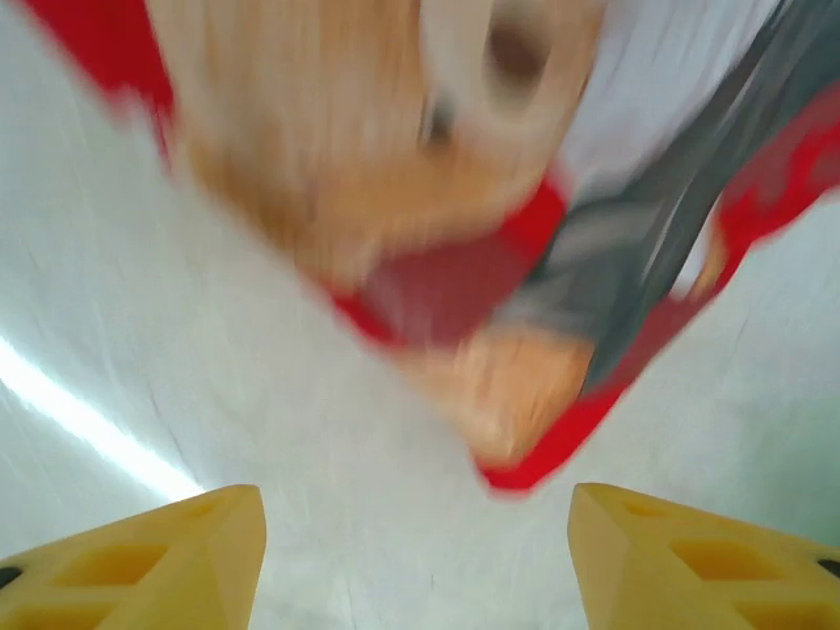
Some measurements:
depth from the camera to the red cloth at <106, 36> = 11.6 centimetres
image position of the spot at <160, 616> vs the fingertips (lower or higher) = lower
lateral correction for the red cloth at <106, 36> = left
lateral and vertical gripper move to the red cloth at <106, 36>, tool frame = 7.0 centimetres left; 7.9 centimetres up
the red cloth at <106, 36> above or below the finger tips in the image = above
